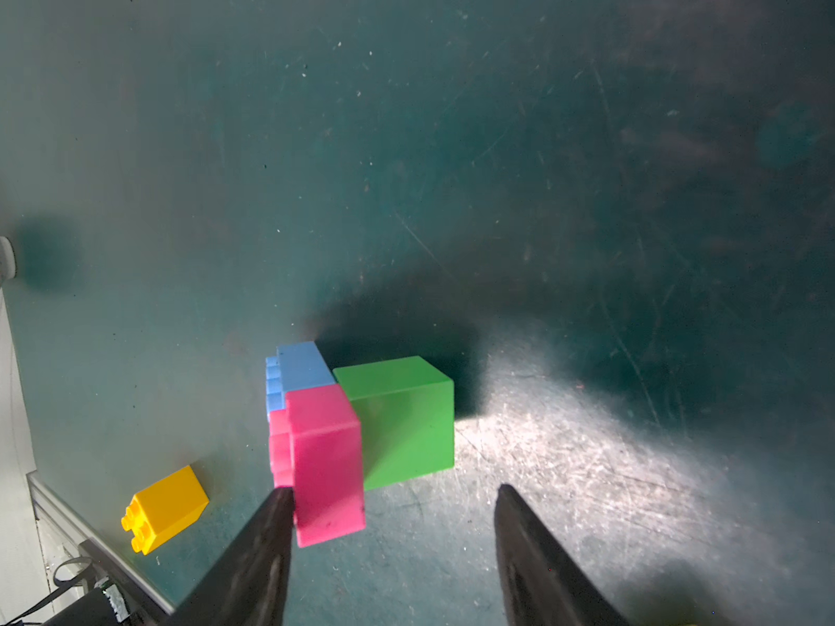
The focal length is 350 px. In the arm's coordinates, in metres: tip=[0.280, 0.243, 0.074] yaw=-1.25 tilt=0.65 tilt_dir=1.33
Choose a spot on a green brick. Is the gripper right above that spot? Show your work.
Green brick: pixel (398, 393)
Spot straight below the gripper: (445, 444)
Error right in the image ≈ -0.012 m
Error up in the image ≈ 0.020 m
Image right, in the arm's axes = (cos(yaw), sin(yaw)) = (cos(-1.25), sin(-1.25)) = (0.315, -0.949)
Image up, in the arm's axes = (-sin(yaw), cos(yaw)) = (0.949, 0.315)
Move = error right × image right + error up × image up = -0.012 × (0.315, -0.949) + 0.020 × (0.949, 0.315) = (0.015, 0.018) m
Target = tip + move = (0.280, 0.243) + (0.015, 0.018) = (0.295, 0.261) m
Length of the move = √(0.015² + 0.018²) = 0.023 m
Lined up (within 0.02 m)? 0.023 ≥ 0.02, so no
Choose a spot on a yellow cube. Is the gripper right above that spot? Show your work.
Yellow cube: pixel (167, 506)
Spot straight below the gripper: (445, 444)
Error right in the image ≈ -0.211 m
Error up in the image ≈ -0.106 m
Image right, in the arm's axes = (cos(yaw), sin(yaw)) = (cos(-1.25), sin(-1.25)) = (0.315, -0.949)
Image up, in the arm's axes = (-sin(yaw), cos(yaw)) = (0.949, 0.315)
Move = error right × image right + error up × image up = -0.211 × (0.315, -0.949) + (-0.106) × (0.949, 0.315) = (-0.167, 0.167) m
Target = tip + move = (0.280, 0.243) + (-0.167, 0.167) = (0.113, 0.410) m
Length of the move = √((-0.167)² + 0.167²) = 0.236 m
Lined up (within 0.02 m)? 0.236 ≥ 0.02, so no
